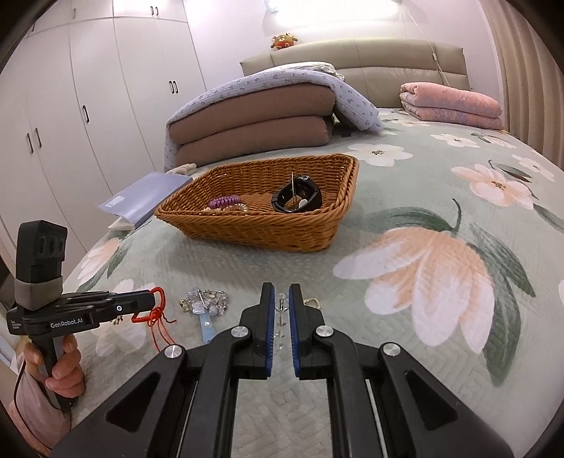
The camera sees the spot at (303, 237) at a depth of 8.7in.
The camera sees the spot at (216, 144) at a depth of 27.9in.
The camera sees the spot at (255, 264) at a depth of 9.9in.
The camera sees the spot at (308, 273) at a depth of 8.7in.
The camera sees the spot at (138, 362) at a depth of 6.3in.
